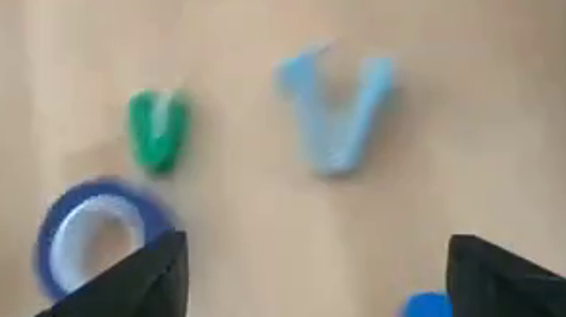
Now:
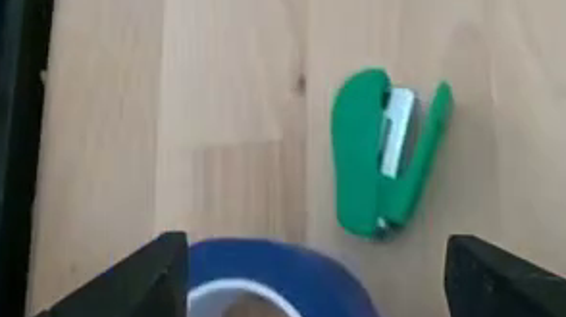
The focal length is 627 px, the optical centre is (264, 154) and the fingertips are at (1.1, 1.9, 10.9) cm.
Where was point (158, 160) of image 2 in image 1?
[41, 167]
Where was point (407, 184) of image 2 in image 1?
[167, 139]
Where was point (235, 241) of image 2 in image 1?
[85, 180]
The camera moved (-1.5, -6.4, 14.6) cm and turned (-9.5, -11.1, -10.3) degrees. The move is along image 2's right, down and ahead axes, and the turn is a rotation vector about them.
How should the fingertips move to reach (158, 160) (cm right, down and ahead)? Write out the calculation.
Same point in image 1: (41, 167)
Lens distortion: small
Without the rotation = (41, 167) rotated by (9.5, 11.1, 10.3) degrees = (178, 36)
Disparity in y = 36 - 160 = -124 px
Pixels from centre = 36 - 154 = -118 px
Depth = (focal length * move down - pixels from centre * move ahead) / disparity = (627 * (-6.4) - (-118) * 14.6) / (-124) = (-4012.8 - (-1722.8)) / (-124) = -2290 / (-124) = 18.5 cm
Right of the camera = (x - centre x) * depth / focal length = (158 - 264) * 18.5 / 627 = -3.1 cm
Down from the camera = (y - centre y) * depth / focal length = (160 - 154) * 18.5 / 627 = 0.2 cm
From the fingertips = (right, down, depth) - fingertips = (-3.1, 0.2, 18.5) - (1.1, 1.9, 10.9) = (-4.2, -1.7, 7.6) cm
Would closing now pinch that exact spot? no
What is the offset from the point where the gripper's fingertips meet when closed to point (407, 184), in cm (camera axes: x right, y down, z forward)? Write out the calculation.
Same point in image 1: (167, 139)
Lens distortion: small
Without the rotation = (167, 139) rotated by (9.5, 11.1, 10.3) degrees = (302, 28)
Disparity in y = 28 - 184 = -156 px
Pixels from centre = 28 - 154 = -126 px
Depth = (focal length * move down - pixels from centre * move ahead) / disparity = (627 * (-6.4) - (-126) * 14.6) / (-156) = (-4012.8 - (-1839.6)) / (-156) = -2173.2 / (-156) = 13.9 cm
Right of the camera = (x - centre x) * depth / focal length = (407 - 264) * 13.9 / 627 = 3.2 cm
Down from the camera = (y - centre y) * depth / focal length = (184 - 154) * 13.9 / 627 = 0.7 cm
From the fingertips = (right, down, depth) - fingertips = (3.2, 0.7, 13.9) - (1.1, 1.9, 10.9) = (2.1, -1.2, 3.0) cm
Would closing now pinch that exact spot? no
